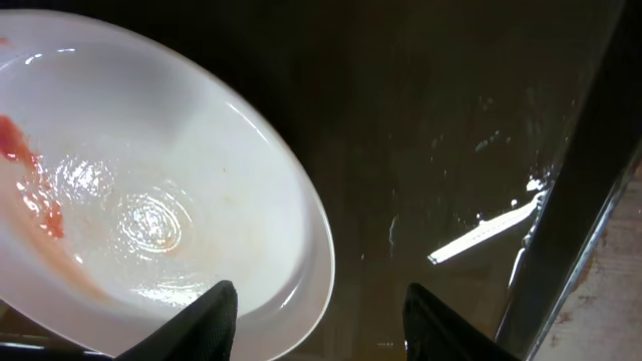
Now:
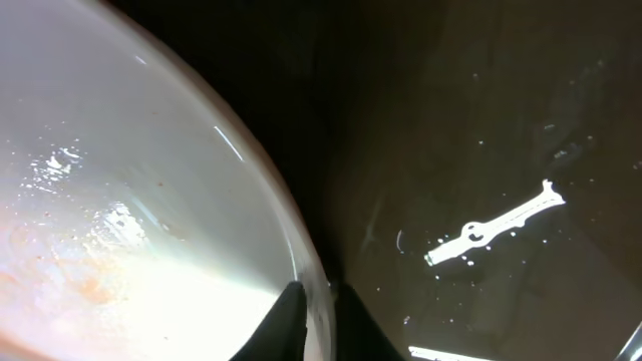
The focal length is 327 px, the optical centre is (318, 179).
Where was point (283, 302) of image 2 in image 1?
on the gripper
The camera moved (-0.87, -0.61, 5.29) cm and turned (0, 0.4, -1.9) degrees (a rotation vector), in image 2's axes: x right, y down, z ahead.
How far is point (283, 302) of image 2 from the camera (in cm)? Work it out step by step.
Match in image 1: it moves with the camera, so can't triangulate
Depth ~ 7.8 cm
